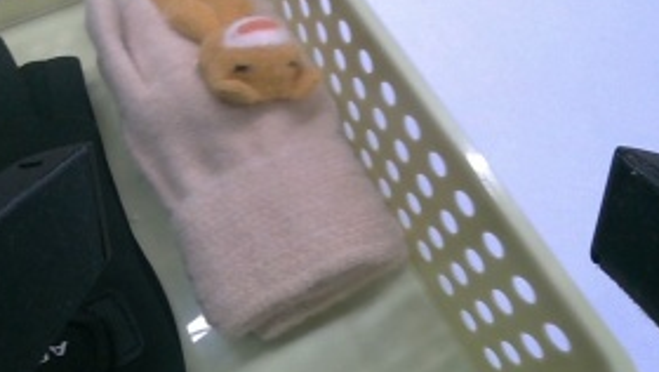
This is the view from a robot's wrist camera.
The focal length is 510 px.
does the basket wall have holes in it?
Yes, rows of them

Along the viewing direction, how far away is the pink mitten at pixel (255, 201) in centimetres?
18.4

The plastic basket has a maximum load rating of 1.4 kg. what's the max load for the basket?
The basket's maximum load is 1.4 kg.

How far into the scene is the spot at (446, 368), counting from the camera in centimetres?
20.0

Of the spot at (387, 370) and the spot at (601, 137), which is a longer way from the camera?
spot at (601, 137)

distance from camera to the spot at (330, 288) in centimetres?
18.4

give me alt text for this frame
A pale pink knitted item with an orange plush animal on it lies beside a black item in a yellowish plastic basket.

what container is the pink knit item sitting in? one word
Basket

